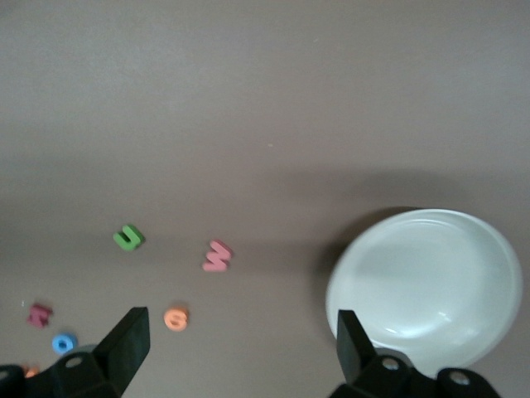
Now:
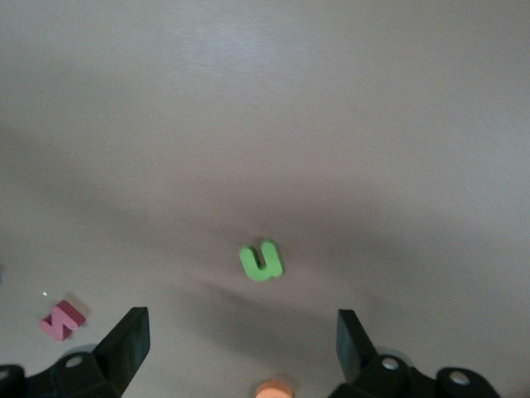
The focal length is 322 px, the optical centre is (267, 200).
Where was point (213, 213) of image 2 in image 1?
[91, 223]
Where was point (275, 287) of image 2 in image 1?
[144, 251]
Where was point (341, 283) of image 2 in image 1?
[178, 235]
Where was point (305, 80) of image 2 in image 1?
[102, 132]
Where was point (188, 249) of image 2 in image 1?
[88, 248]
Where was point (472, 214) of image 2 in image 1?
[227, 168]
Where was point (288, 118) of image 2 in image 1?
[104, 156]
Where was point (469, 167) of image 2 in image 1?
[212, 144]
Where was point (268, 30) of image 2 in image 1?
[71, 114]
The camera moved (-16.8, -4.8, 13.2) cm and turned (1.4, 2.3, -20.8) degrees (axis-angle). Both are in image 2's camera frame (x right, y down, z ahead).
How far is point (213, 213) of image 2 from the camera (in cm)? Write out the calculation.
In image 1: (91, 223)
Lens distortion: small
Corrected for the turn = (91, 223) rotated by (-1.4, -2.3, 20.8) degrees = (76, 163)
Disparity in x = 76 − 213 = -137 px
Pixels from centre = 76 − 267 = -191 px
Depth = (focal length × move right − pixels from centre × move ahead) ÷ disparity = (322 × (-16.8) − (-191) × 13.2) ÷ (-137) = (-5409.6 − (-2521.2)) ÷ (-137) = -2888.4 ÷ (-137) = 21.1 cm
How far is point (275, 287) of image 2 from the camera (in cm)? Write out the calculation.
In image 1: (144, 251)
Lens distortion: small
Corrected for the turn = (144, 251) rotated by (-1.4, -2.3, 20.8) degrees = (117, 209)
Disparity in x = 117 − 275 = -158 px
Pixels from centre = 117 − 267 = -150 px
Depth = (focal length × move right − pixels from centre × move ahead) ÷ disparity = (322 × (-16.8) − (-150) × 13.2) ÷ (-158) = (-5409.6 − (-1980)) ÷ (-158) = -3429.6 ÷ (-158) = 21.7 cm
